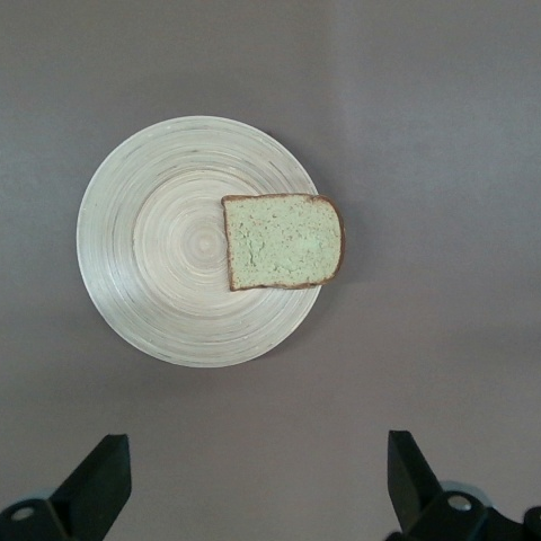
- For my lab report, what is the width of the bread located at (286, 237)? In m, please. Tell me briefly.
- Approximately 0.142 meters.
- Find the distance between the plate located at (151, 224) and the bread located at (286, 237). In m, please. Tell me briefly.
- They're about 0.176 meters apart.
